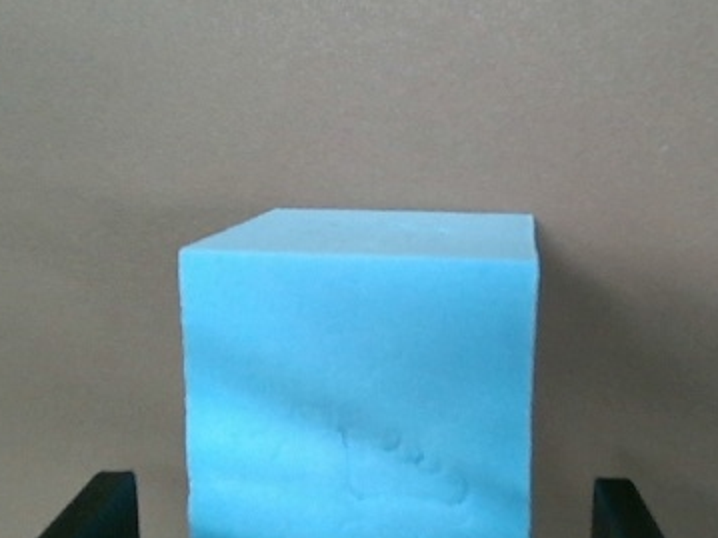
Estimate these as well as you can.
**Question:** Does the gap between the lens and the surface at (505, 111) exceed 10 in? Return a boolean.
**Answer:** False

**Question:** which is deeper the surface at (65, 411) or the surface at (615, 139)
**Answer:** The surface at (65, 411)

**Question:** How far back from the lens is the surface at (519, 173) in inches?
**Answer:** Roughly 7.0 in

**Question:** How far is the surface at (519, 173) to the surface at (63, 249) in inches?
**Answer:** Roughly 4.6 in

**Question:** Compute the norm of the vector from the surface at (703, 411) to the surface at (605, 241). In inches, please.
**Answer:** Roughly 1.9 in

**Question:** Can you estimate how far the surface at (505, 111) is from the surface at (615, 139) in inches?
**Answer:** Roughly 1.0 in

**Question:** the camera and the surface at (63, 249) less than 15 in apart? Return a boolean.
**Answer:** True

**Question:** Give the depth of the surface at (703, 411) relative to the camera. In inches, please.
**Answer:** Roughly 7.1 in

